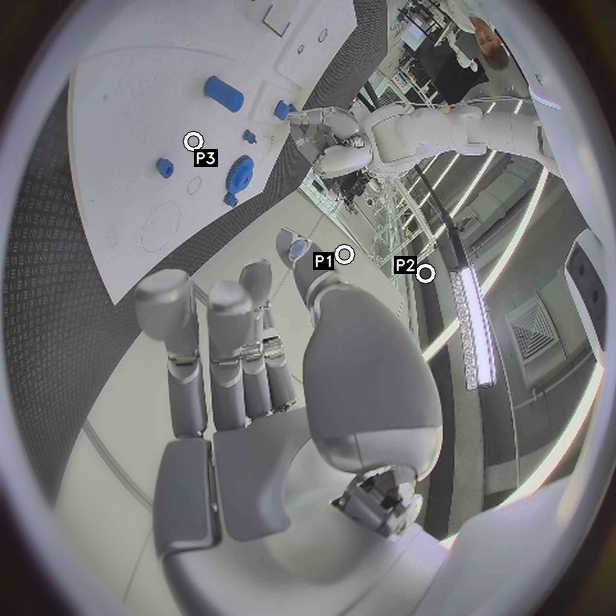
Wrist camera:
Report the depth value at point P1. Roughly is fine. Maybe 1.2 m.
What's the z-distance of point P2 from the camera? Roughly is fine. It's roughly 2.4 m from the lens.
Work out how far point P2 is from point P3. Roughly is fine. Close to 3.2 m.
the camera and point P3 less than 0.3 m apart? Yes.
